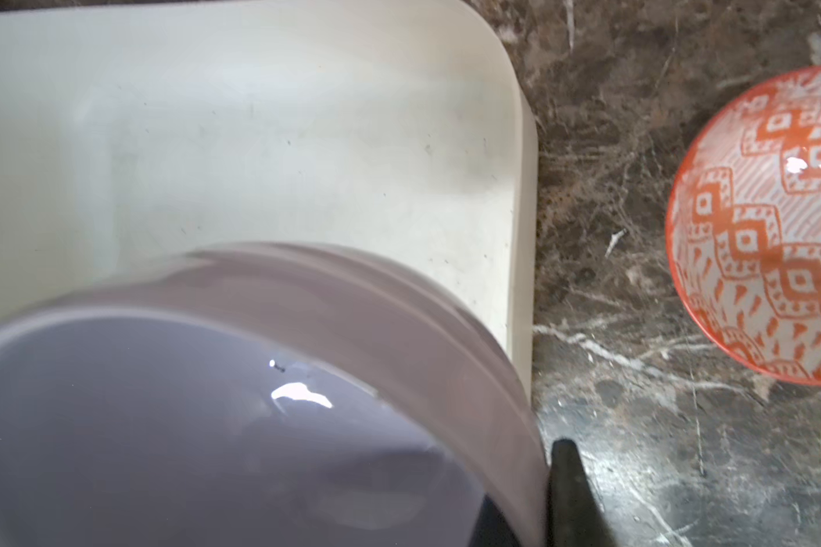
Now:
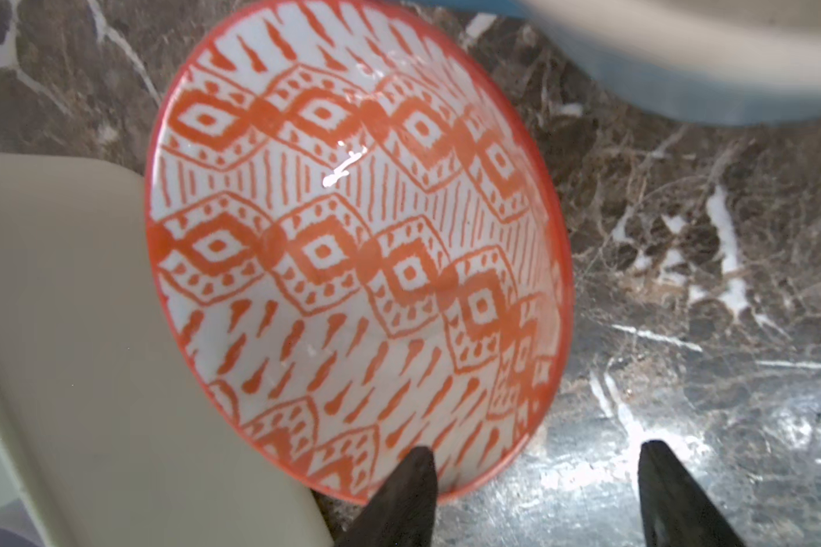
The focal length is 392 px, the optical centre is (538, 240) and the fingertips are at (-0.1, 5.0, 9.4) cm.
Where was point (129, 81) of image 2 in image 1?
[552, 8]
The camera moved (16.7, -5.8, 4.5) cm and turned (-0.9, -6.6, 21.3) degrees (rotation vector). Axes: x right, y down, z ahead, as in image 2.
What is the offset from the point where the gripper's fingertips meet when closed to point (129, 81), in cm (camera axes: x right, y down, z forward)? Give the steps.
Same point in image 1: (552, 8)
Lens distortion: small
With the camera's turn undone = (552, 8) rotated by (0.9, 6.6, -21.3) degrees = (509, 3)
Shift in x = 509 − 129 = 380 px
Pixels from centre = 509 − 538 = -29 px
Depth = (focal length × move right − pixels from centre × move ahead) / shift = (392 × 16.7 − (-29) × 4.5) / 380 = (6546.4 − (-130.5)) / 380 = 6676.9 / 380 = 17.6 cm
Right of the camera ≈ -18.5 cm
Down from the camera ≈ -6.8 cm
Offset = (right, down, depth) − fingertips = (-18.5, -6.8, 17.6) − (-0.1, 5.0, 9.4) = (-18.4, -11.8, 8.2) cm
Would closing now pinch that exact spot? no
